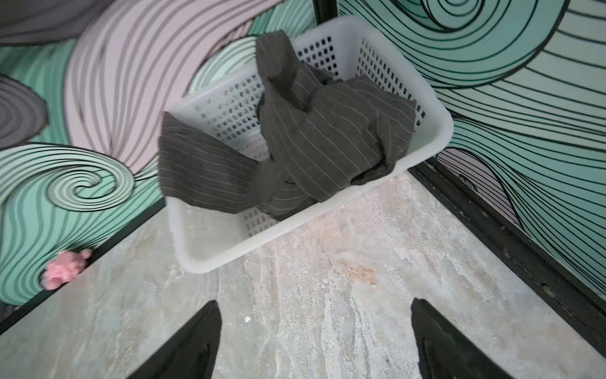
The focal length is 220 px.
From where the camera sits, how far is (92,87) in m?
0.301

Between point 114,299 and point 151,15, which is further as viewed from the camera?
point 114,299

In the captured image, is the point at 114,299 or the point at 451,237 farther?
the point at 114,299

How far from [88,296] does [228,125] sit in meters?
0.368

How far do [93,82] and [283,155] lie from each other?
282 millimetres

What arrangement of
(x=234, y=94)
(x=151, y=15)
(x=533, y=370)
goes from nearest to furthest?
(x=533, y=370), (x=151, y=15), (x=234, y=94)

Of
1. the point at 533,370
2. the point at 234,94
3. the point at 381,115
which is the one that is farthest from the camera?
the point at 234,94

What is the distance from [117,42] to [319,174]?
0.989ft

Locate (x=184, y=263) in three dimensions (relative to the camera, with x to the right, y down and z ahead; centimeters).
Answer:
(-13.2, 7.8, 25.4)

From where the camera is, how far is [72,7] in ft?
0.792

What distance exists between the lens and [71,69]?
0.279m

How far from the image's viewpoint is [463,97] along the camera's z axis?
0.266m

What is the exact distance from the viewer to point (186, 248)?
261 millimetres

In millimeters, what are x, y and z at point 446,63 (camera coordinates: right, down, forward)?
(177, -145, 258)

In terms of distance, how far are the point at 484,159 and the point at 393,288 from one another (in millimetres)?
206

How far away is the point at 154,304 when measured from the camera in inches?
14.26

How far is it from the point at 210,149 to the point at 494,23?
14.35 inches

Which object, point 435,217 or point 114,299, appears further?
point 114,299

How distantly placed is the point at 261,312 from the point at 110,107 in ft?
1.147

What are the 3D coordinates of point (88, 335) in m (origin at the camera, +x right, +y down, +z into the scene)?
(-0.342, 0.219, 0.371)

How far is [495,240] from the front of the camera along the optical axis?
29.0cm

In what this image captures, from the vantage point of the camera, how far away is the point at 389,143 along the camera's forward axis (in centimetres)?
20.5

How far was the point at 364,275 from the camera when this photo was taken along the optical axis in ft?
0.989
